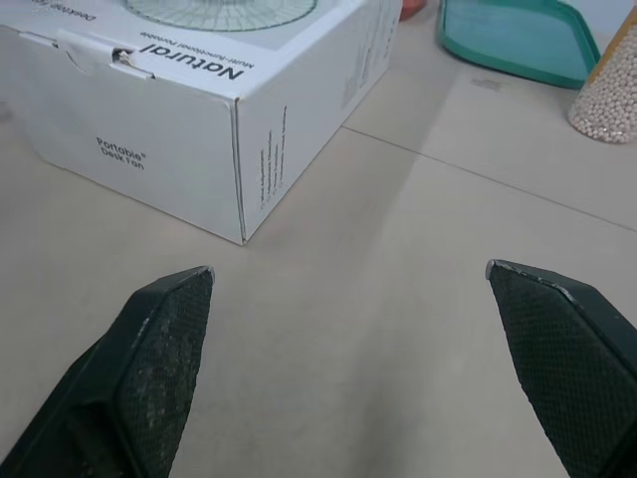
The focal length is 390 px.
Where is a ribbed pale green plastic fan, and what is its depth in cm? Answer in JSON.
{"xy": [213, 15], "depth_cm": 20.3}
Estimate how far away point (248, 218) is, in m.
0.20
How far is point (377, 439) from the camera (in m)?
0.15
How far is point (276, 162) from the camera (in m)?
0.21
